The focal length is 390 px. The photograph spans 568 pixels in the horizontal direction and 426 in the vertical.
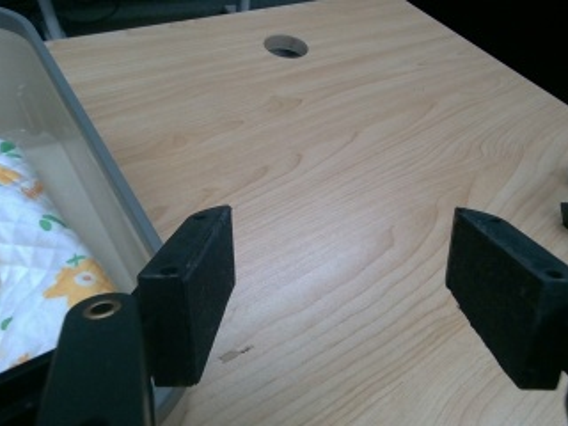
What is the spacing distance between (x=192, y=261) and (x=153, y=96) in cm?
30.6

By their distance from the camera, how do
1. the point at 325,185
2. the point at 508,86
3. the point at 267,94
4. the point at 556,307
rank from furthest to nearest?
the point at 508,86 > the point at 267,94 > the point at 325,185 > the point at 556,307

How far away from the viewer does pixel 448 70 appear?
1.461 feet

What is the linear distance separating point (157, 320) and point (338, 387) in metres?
0.166

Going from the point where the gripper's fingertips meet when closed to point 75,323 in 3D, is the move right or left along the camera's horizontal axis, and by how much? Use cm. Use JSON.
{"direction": "left", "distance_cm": 5.0}

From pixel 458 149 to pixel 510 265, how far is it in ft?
1.025

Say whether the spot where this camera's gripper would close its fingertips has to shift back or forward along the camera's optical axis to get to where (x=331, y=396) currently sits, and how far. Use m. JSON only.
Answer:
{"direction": "forward", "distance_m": 0.094}

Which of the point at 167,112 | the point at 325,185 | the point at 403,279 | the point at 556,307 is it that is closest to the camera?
the point at 556,307

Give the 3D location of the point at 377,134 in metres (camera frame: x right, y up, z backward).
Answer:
(0.086, 0.073, -0.351)

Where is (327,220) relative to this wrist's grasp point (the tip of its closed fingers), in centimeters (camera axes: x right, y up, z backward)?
(1.6, 0.2, -16.9)

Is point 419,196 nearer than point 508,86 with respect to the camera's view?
Yes

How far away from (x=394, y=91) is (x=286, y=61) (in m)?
0.119

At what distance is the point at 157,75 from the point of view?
363 mm

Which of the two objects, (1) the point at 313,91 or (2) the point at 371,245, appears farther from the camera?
(1) the point at 313,91

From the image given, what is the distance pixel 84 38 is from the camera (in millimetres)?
383

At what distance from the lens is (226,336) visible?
0.724 feet

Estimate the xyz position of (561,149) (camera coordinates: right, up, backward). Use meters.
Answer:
(0.285, 0.065, -0.377)

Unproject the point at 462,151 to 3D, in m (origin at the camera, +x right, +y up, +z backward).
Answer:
(0.168, 0.057, -0.352)

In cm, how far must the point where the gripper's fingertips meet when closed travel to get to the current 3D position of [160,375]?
6.0

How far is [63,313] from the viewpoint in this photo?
0.183m

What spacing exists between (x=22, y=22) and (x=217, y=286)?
0.237m

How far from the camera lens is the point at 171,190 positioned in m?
0.281

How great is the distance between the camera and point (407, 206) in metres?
0.299

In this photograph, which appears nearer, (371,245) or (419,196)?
(371,245)

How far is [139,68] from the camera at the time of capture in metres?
0.367

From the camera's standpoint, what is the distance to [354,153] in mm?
331

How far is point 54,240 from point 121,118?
0.493ft
